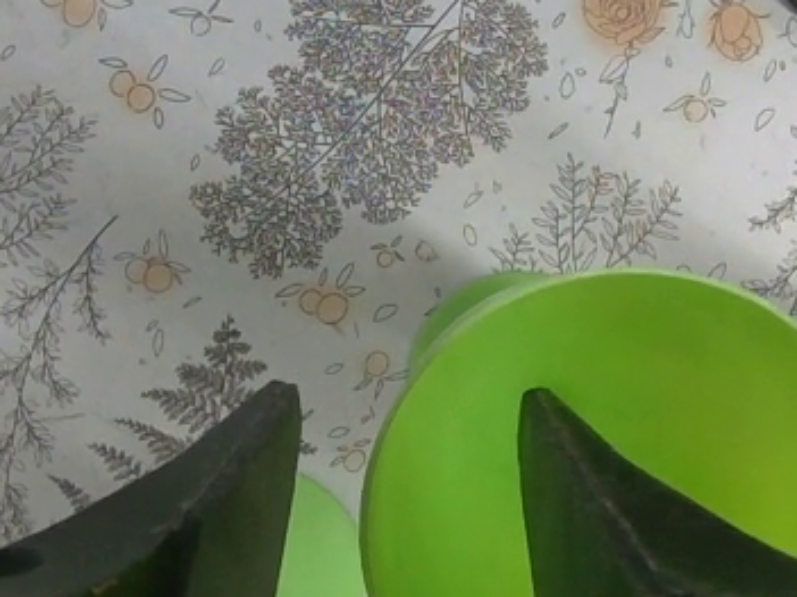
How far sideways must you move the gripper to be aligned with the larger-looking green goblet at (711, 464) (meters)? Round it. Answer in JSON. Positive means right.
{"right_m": 0.05}
